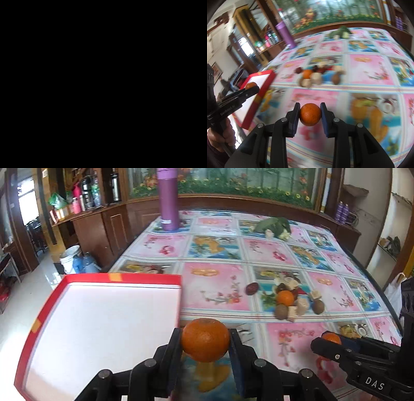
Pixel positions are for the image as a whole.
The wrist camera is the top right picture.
how far away is the patterned tablecloth at column 368, row 69 from the camera in this shot
Use a full sentence. The patterned tablecloth at column 368, row 69 appears at a camera distance of 6.4 inches.
What's the depth to the red box at column 263, row 89? Use a full sentence. The red box at column 263, row 89 has a depth from the camera of 10.2 inches.
Measure the surface at column 371, row 62 to the surface at column 271, row 24, straight line. Use a full sentence. Between the surface at column 371, row 62 and the surface at column 271, row 24, the distance is 69.9 inches.
How much distance separates the camera from the surface at column 287, row 85? Use a full sentence. The range from the camera to the surface at column 287, row 85 is 9.5 inches.
